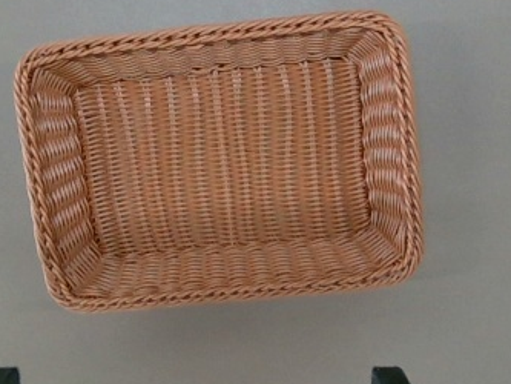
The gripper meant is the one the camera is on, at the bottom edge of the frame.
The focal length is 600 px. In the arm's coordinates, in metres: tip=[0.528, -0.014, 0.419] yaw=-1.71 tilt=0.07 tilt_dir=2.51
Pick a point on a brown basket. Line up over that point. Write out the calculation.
Brown basket: at (232, 160)
Where the gripper would land: (239, 154)
Gap right in the picture ≈ -0.006 m
Gap up in the picture ≈ -0.006 m
Picture right, in the arm's axes = (cos(yaw), sin(yaw)) = (cos(-1.71), sin(-1.71)) = (-0.139, -0.990)
Picture up, in the arm's axes = (-sin(yaw), cos(yaw)) = (0.990, -0.139)
Move = gap right × picture right + gap up × picture up = -0.006 × (-0.139, -0.990) + (-0.006) × (0.990, -0.139) = (-0.005, 0.007) m
New position = tip + move = (0.528, -0.014) + (-0.005, 0.007) = (0.523, -0.007) m
Length of the move = √((-0.005)² + 0.007²) = 0.009 m
Lined up already (within 0.02 m)? 0.009 < 0.02, so yes
